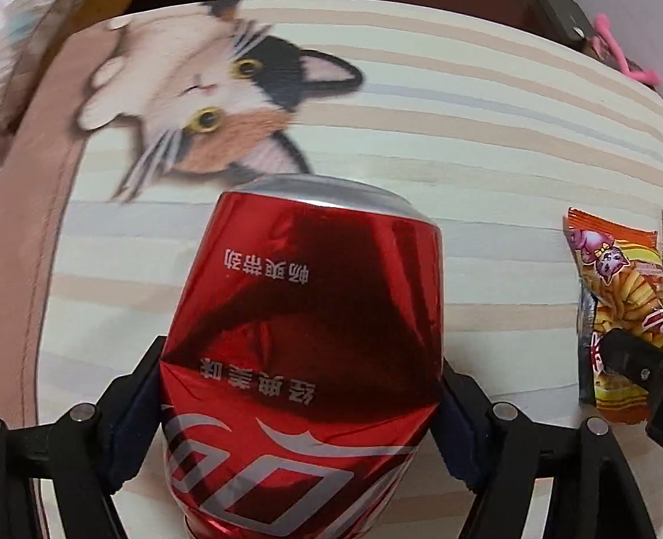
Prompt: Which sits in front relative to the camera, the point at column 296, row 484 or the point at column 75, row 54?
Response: point at column 296, row 484

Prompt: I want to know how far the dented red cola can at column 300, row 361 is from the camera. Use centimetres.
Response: 8.3

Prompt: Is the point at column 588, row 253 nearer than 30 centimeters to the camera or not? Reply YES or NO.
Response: YES

